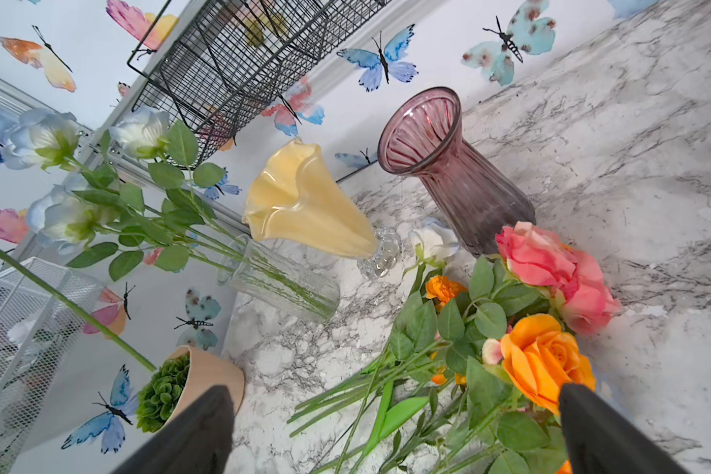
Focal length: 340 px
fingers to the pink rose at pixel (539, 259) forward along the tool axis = 21.6 centimeters.
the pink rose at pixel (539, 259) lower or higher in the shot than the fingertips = Higher.
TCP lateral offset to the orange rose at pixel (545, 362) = Right 12.4 centimeters.
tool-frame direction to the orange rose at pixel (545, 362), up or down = Down.
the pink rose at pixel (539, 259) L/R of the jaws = Right.
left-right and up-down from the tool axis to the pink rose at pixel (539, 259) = Right 14.4 centimeters / down 9.6 centimeters.
